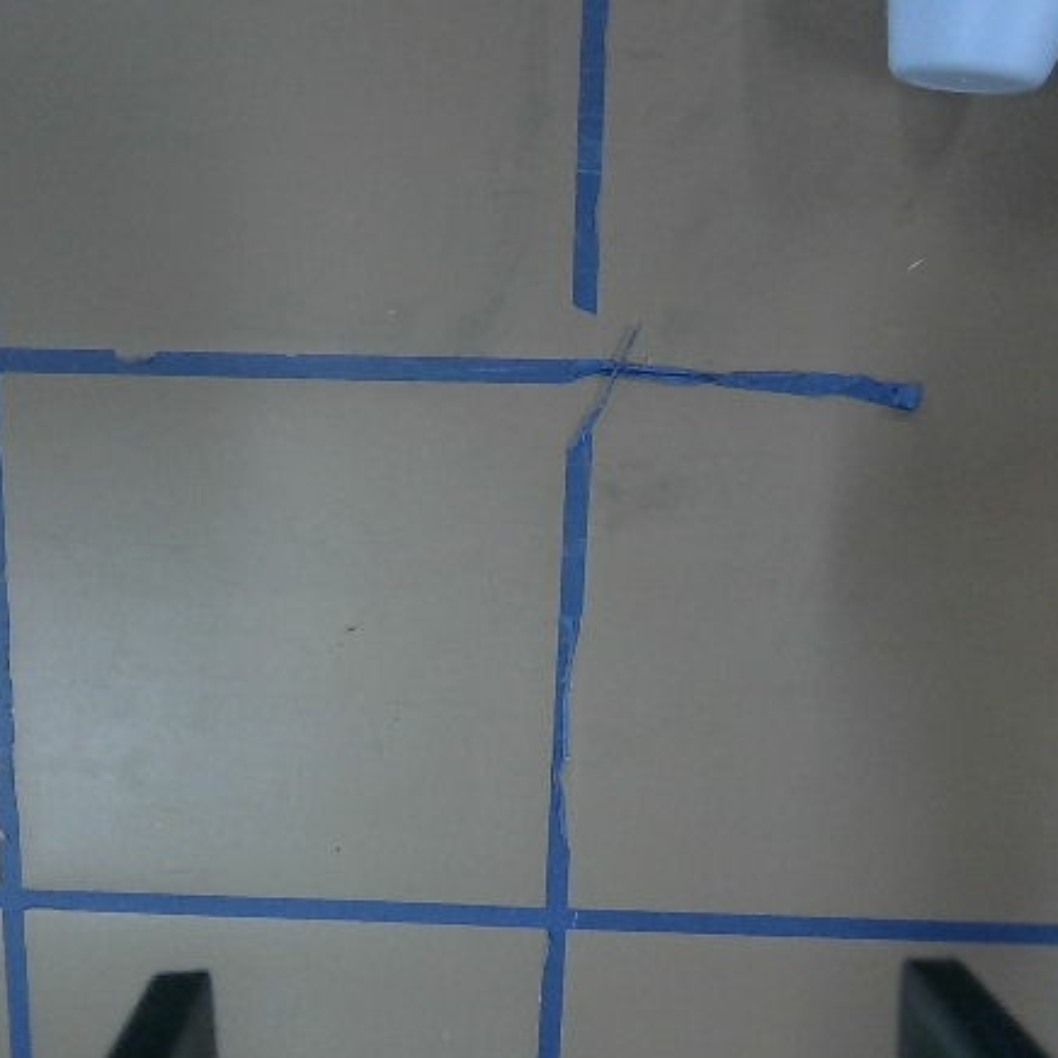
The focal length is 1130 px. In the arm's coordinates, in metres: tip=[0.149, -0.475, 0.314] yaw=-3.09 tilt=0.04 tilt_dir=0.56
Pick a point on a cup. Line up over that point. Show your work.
Cup: pixel (983, 35)
Going straight down, the gripper lands at: (520, 619)
Offset right in the image ≈ 0.160 m
Offset up in the image ≈ 0.207 m
Image right, in the arm's axes = (cos(yaw), sin(yaw)) = (cos(-3.09), sin(-3.09)) = (-0.999, -0.052)
Image up, in the arm's axes = (-sin(yaw), cos(yaw)) = (0.052, -0.999)
Move = offset right * image right + offset up * image up = 0.160 * (-0.999, -0.052) + 0.207 * (0.052, -0.999) = (-0.149, -0.215) m
Target = tip + move = (0.149, -0.475) + (-0.149, -0.215) = (0.000, -0.690) m
Distance to move = sqrt((-0.149)^2 + (-0.215)^2) = 0.262 m
Already lined up (within 0.02 m)? 0.262 >= 0.02, so no
